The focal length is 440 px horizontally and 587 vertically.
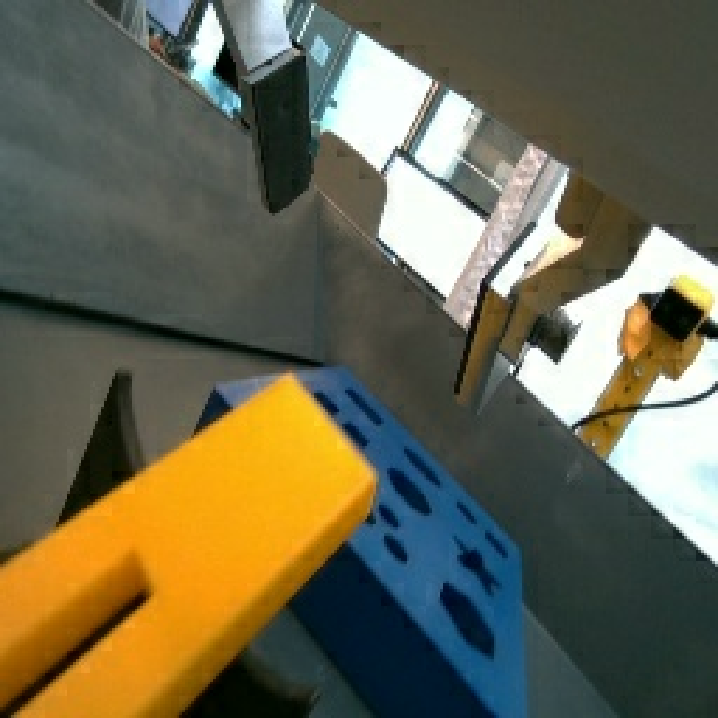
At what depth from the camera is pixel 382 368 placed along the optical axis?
0.587 meters

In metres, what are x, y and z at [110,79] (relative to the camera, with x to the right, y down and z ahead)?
(-0.209, -0.182, 0.376)

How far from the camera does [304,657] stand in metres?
0.240

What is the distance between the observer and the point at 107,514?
0.430 feet

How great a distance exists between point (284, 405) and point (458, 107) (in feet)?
15.652

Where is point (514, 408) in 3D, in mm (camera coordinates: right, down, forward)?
(196, 44, 521)

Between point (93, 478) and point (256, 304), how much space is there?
33.7 centimetres

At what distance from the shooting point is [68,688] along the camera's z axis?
0.108m

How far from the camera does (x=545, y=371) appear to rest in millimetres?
2236

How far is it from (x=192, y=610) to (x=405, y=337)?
0.485 m

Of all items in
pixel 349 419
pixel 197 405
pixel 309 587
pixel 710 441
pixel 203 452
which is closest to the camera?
pixel 203 452

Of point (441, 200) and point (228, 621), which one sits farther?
point (441, 200)

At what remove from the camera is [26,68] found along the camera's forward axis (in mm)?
316

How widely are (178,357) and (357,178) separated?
1.583 meters

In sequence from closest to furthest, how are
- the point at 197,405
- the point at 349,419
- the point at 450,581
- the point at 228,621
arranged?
the point at 228,621 < the point at 450,581 < the point at 197,405 < the point at 349,419

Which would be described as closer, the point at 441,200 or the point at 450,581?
the point at 450,581

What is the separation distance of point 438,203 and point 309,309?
192.8 centimetres

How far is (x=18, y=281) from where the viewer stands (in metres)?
0.290

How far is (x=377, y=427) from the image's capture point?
411mm

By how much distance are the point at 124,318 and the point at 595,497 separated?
19.23 inches

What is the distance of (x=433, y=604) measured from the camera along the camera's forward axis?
255 mm

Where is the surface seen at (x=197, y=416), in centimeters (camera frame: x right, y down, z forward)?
(-11.9, 3.4, 33.9)

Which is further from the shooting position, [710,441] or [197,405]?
[710,441]
